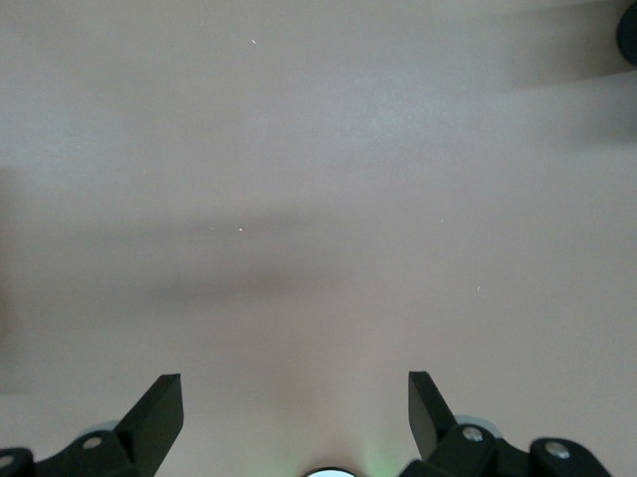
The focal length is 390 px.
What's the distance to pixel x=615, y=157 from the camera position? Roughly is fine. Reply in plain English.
The range from the camera to pixel x=615, y=157 is 57 cm.
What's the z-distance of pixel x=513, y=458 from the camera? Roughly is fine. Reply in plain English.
Pixel x=513, y=458 lies at roughly 10 cm from the camera.
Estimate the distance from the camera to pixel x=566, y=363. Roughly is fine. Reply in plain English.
Along the camera's viewing axis, pixel x=566, y=363 is 64 cm out.
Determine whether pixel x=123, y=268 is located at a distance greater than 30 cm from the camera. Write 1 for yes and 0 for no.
1
